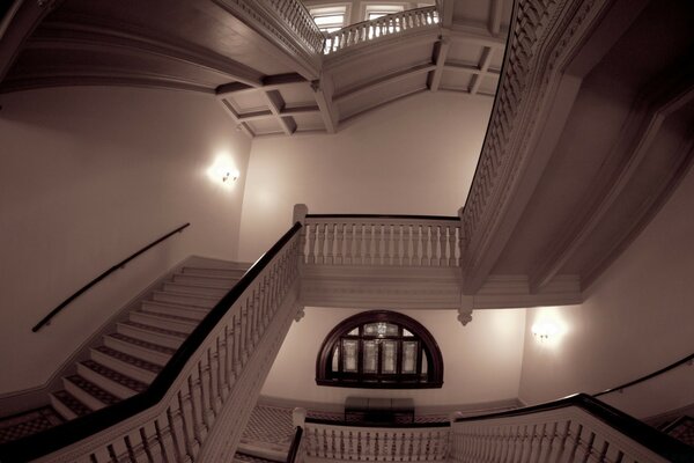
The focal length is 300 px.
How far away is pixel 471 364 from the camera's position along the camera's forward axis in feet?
19.3

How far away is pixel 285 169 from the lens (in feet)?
21.3

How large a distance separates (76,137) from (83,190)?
571 millimetres

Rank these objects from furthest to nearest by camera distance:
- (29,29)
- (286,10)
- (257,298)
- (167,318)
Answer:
(286,10) → (167,318) → (257,298) → (29,29)

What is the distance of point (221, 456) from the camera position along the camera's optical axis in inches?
81.3

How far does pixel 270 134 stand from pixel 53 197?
13.6ft

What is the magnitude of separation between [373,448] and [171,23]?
5643 millimetres

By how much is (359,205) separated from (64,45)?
15.3ft

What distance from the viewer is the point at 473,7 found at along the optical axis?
17.2 feet

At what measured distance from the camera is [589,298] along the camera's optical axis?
428cm

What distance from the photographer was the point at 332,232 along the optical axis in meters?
3.99

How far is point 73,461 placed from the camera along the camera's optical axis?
3.86 feet

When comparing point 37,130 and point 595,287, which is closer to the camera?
point 37,130

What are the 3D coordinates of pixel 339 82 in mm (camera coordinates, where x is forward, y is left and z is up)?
(5684, 141, 2797)

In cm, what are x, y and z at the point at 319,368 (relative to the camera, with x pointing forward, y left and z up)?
(585, 53, -265)

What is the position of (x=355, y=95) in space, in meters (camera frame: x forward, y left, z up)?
(5.79, -0.17, 2.61)

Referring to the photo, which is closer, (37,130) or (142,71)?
(37,130)

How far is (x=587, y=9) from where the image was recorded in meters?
1.73

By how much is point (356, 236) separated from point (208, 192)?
10.0ft

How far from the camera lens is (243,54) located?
4.05 m

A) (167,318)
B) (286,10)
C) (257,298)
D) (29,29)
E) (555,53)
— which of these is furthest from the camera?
(286,10)

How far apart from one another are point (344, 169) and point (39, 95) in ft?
14.9

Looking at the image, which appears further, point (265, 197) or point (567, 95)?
point (265, 197)
